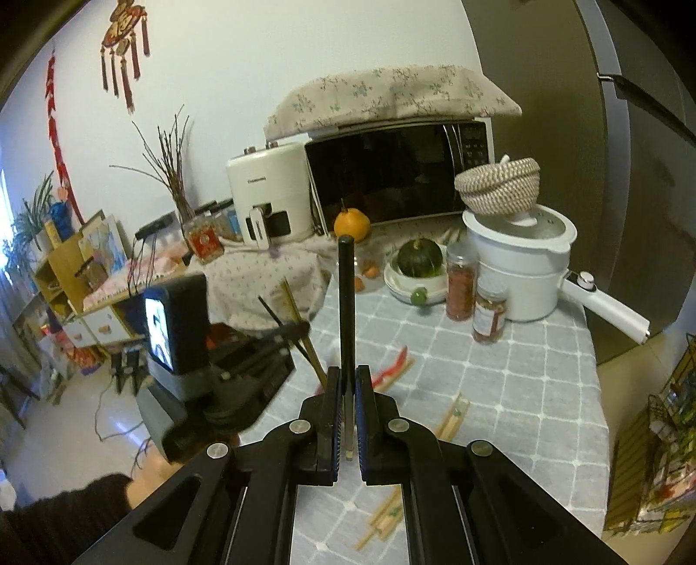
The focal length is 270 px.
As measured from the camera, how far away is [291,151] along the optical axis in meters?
0.62

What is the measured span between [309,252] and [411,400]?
487 mm

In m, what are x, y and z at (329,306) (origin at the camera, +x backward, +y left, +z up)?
(-0.624, 0.049, -0.002)

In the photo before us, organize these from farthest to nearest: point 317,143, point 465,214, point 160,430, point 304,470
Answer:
1. point 317,143
2. point 465,214
3. point 160,430
4. point 304,470

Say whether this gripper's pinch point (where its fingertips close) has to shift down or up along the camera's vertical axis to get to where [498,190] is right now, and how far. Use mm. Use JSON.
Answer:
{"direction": "up", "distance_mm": 231}

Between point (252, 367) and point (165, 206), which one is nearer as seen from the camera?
point (252, 367)

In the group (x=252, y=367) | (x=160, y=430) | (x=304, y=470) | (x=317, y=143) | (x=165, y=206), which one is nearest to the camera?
(x=304, y=470)

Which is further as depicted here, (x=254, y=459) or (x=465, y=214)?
(x=465, y=214)

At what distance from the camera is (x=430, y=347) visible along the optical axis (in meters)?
0.47

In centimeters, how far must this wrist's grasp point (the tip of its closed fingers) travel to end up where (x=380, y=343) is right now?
37.7

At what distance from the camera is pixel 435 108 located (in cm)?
45.2

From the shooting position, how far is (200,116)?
2.247 ft

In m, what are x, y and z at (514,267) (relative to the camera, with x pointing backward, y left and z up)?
(-0.383, -0.273, 0.064)

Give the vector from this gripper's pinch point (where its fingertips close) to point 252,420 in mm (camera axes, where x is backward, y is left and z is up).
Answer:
(-23, 63, -37)

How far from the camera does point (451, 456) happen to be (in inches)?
2.59

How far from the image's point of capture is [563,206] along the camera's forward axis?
0.50m

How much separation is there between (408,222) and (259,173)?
41.6 centimetres

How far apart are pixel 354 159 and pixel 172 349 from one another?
1.865 ft

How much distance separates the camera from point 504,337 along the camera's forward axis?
437mm

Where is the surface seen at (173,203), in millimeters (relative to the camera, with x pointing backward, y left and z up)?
(-886, 742, 431)

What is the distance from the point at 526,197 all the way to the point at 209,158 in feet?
3.30

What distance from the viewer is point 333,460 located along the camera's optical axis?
6.4 centimetres

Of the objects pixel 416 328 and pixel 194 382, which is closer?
pixel 194 382

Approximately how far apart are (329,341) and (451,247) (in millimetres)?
293

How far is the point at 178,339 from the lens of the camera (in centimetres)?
13.0

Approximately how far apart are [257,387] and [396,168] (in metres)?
0.58

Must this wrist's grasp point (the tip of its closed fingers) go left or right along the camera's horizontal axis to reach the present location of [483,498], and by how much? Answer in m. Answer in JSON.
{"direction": "right", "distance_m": 0.032}
